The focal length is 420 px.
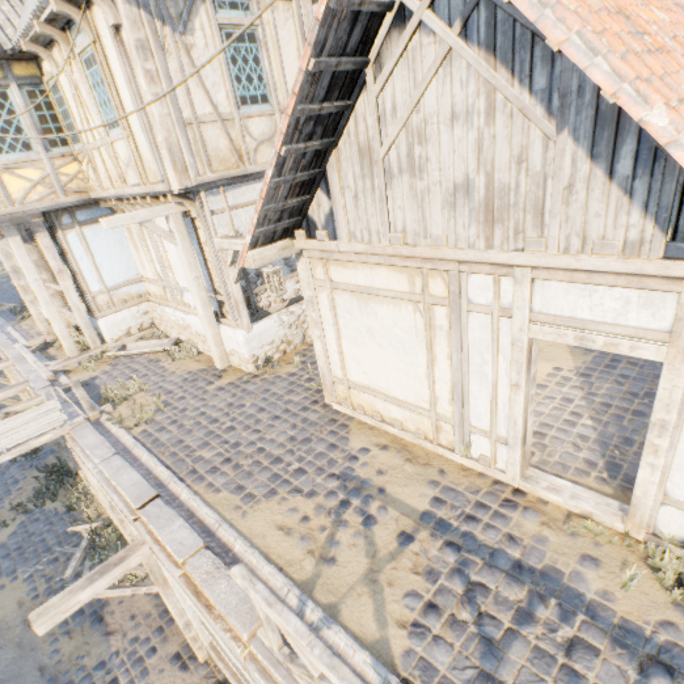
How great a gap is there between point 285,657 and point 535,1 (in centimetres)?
538

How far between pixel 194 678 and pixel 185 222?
8.71 m

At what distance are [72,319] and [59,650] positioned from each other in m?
8.79

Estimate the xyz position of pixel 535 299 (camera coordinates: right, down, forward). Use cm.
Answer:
(198, -42, 432)

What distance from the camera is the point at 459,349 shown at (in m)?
5.20

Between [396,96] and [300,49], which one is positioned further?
[300,49]

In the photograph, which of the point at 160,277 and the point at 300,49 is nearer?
the point at 300,49

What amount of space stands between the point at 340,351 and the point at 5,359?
38.1 feet

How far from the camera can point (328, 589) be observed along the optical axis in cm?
453

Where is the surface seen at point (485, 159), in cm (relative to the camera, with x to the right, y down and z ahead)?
(134, -169, 402)

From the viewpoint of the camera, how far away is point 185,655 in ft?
23.7

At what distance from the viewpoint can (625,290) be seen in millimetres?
3713

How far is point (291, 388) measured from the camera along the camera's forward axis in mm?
8695

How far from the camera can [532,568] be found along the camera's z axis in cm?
438

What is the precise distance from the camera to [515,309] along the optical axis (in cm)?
444

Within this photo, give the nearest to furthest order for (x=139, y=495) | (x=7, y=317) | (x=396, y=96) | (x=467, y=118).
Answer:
(x=467, y=118)
(x=396, y=96)
(x=139, y=495)
(x=7, y=317)

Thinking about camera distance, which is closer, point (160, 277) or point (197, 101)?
point (197, 101)

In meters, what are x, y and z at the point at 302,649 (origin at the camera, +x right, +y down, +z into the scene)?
(-0.30, 2.29, 2.97)

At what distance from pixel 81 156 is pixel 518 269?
10.5m

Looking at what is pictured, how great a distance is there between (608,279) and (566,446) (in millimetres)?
3158

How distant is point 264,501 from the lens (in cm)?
590

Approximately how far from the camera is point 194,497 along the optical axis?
609 centimetres

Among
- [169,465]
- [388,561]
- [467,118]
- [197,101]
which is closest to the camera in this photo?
[467,118]
